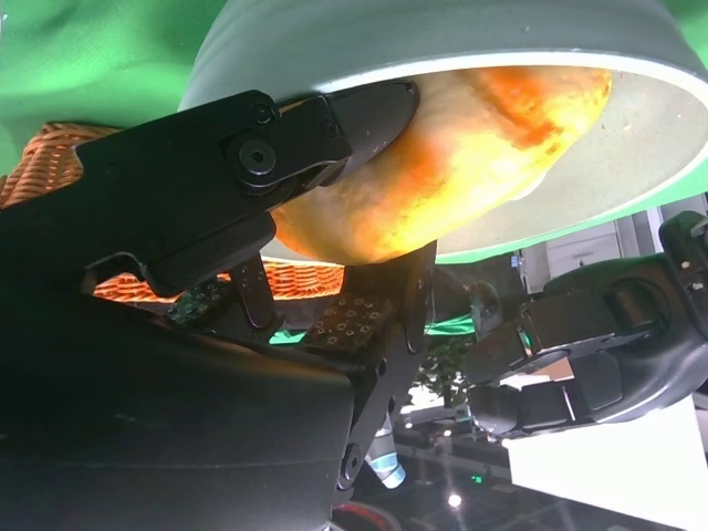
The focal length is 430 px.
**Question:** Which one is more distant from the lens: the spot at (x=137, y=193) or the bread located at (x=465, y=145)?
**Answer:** The bread located at (x=465, y=145)

